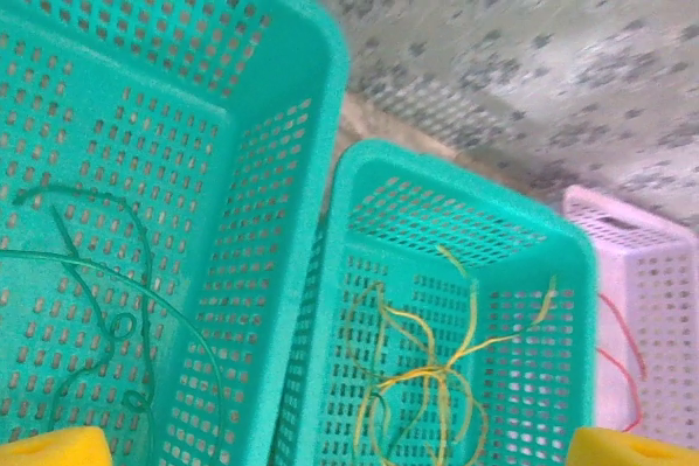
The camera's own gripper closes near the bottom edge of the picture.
The teal basket near (401,203) sideways from the fingers: how far, in cm? Number only. Count left as positive.
-4.8
Along the direction of approach, how far does the teal basket near (401,203) lie ahead of the tips, in cm? Number only.
26.3
